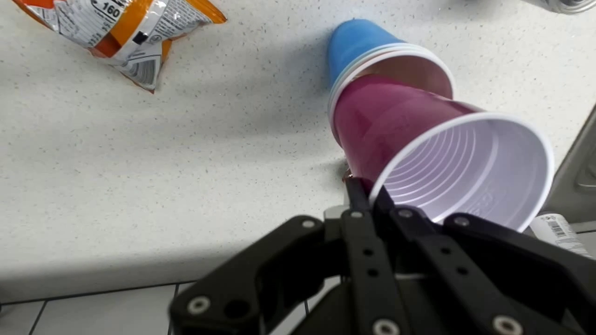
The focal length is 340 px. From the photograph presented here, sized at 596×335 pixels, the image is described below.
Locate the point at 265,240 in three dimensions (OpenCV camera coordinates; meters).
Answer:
(-0.011, 0.024, 0.112)

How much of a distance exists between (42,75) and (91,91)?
0.043m

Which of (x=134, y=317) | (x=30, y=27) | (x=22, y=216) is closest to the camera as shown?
(x=30, y=27)

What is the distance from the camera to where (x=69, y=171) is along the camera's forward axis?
39.9cm

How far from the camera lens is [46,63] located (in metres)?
0.323

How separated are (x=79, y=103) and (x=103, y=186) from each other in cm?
11.3

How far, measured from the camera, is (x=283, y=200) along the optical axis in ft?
1.527

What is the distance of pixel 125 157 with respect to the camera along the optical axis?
0.395 meters

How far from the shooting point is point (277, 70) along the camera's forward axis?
350mm

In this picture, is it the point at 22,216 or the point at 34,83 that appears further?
the point at 22,216

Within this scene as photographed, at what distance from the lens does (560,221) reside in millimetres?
517

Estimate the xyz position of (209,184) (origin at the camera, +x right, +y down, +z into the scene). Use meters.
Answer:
(-0.115, 0.021, 0.433)

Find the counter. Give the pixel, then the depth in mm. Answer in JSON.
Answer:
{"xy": [139, 171], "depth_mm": 411}

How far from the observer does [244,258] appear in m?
0.103

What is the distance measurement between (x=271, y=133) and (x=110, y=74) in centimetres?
17.2

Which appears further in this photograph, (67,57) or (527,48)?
(527,48)

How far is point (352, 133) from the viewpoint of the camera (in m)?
0.186

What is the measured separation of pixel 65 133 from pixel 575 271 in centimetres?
43.4
